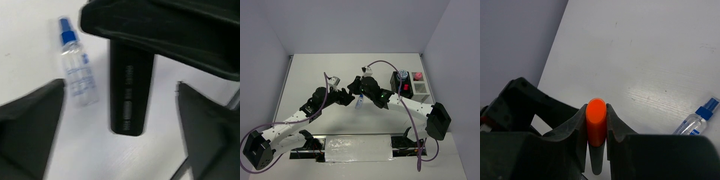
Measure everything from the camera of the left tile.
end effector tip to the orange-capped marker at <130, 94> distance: 17 mm
